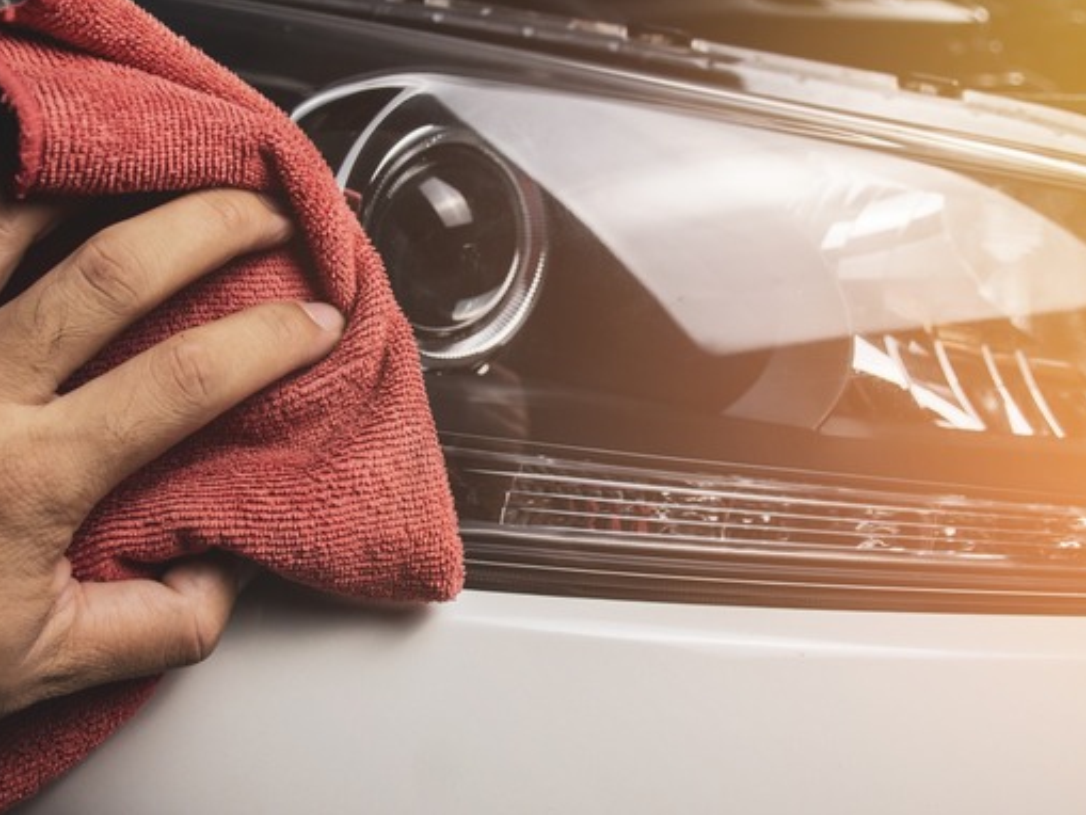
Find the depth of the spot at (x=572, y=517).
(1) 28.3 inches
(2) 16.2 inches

(2) 16.2 inches

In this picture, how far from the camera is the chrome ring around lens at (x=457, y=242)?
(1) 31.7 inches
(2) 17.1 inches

(2) 17.1 inches

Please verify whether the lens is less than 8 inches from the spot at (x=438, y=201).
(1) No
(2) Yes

(1) No

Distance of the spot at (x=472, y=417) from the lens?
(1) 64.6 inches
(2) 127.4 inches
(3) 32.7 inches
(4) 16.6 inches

(4) 16.6 inches

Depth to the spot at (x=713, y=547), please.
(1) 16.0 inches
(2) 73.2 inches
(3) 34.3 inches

(1) 16.0 inches

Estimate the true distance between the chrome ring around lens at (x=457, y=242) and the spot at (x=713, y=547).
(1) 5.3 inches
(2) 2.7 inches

(1) 5.3 inches

